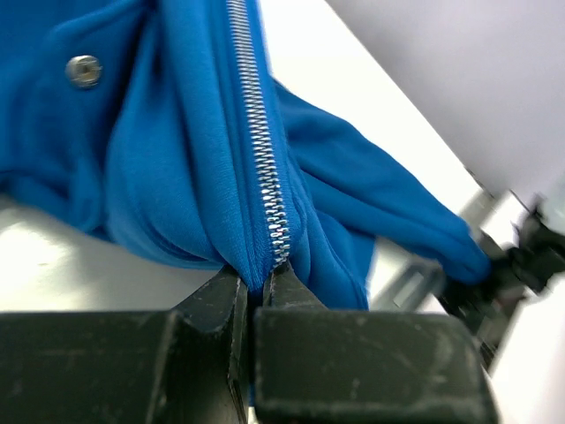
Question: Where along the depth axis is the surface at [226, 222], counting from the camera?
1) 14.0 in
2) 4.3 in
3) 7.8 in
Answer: 2

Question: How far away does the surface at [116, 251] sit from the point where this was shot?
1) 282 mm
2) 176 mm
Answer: 1

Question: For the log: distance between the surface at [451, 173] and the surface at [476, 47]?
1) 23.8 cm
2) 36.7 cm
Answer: 1

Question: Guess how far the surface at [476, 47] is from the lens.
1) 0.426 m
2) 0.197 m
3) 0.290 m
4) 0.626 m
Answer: 4

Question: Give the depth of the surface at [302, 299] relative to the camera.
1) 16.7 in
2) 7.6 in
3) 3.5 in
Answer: 3

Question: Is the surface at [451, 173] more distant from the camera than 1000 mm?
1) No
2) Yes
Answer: 1

